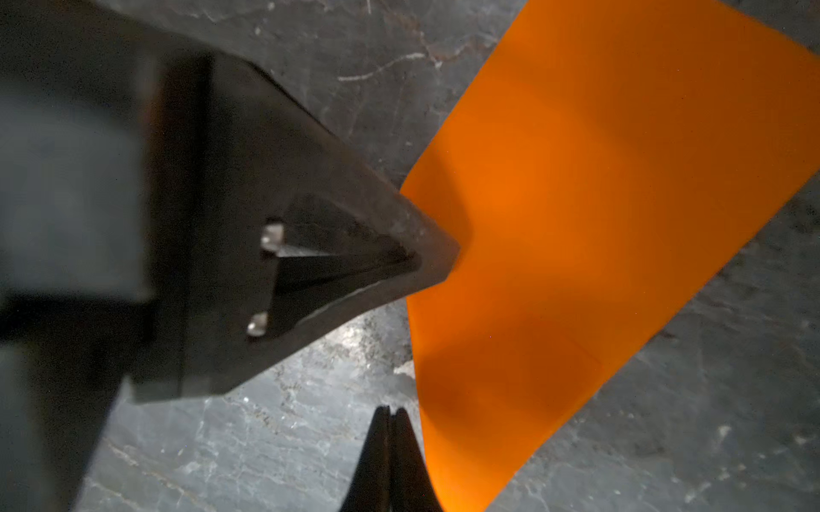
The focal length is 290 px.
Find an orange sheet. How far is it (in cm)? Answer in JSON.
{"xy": [628, 139], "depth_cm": 9.4}
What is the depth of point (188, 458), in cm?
14.1
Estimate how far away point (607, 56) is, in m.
0.09
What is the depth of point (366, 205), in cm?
6.7
